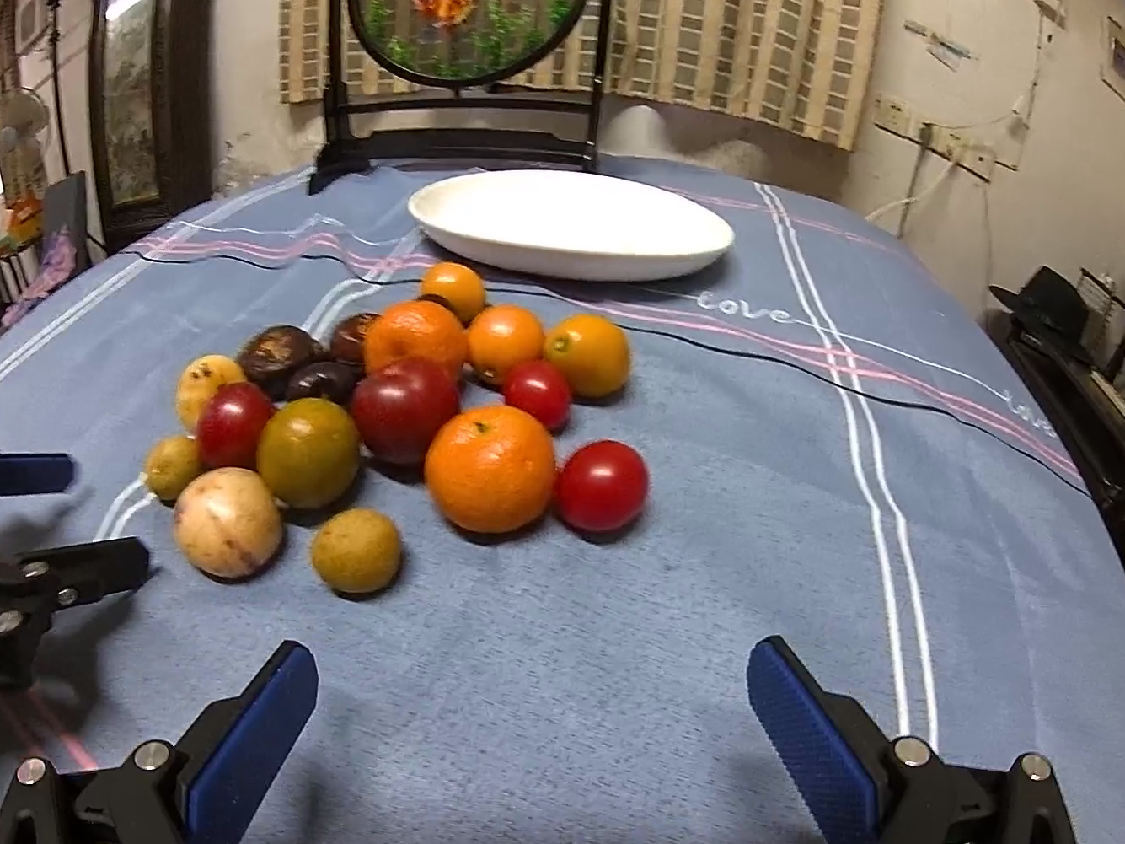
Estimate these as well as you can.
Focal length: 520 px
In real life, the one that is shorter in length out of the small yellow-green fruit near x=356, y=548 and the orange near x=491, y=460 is the small yellow-green fruit.
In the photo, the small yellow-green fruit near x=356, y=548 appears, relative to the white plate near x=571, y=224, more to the left.
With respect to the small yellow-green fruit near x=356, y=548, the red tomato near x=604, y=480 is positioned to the right in the frame.
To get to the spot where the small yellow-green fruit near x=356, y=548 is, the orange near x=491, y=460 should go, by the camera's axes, 0.039 m left, 0.026 m down and 0.015 m back.
